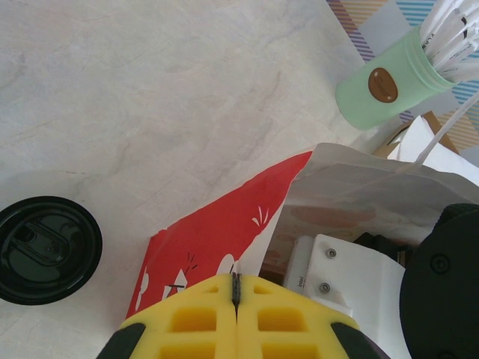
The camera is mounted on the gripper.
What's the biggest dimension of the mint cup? About 152 mm
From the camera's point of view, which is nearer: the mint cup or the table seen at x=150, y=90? The table
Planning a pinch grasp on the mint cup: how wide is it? About 96 mm
